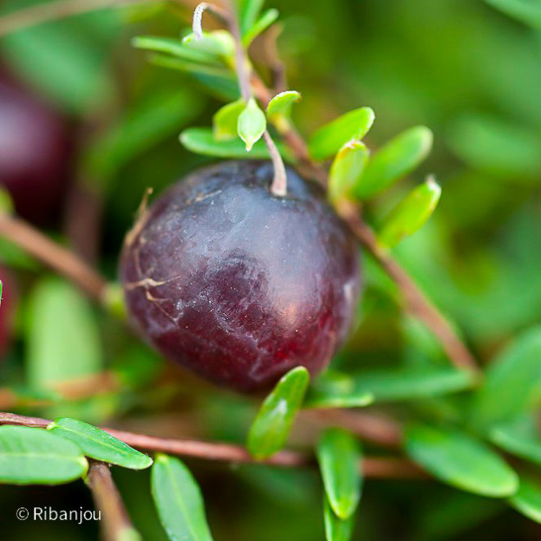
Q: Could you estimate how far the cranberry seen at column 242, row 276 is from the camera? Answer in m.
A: 0.067
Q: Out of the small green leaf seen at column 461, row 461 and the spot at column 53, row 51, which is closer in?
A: small green leaf seen at column 461, row 461
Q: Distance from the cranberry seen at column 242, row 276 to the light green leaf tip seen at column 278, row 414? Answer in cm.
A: 1.0
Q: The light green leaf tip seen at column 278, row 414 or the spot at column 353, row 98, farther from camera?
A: spot at column 353, row 98
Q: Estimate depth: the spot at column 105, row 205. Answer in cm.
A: 10.4
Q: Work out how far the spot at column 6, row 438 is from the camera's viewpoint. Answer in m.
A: 0.062
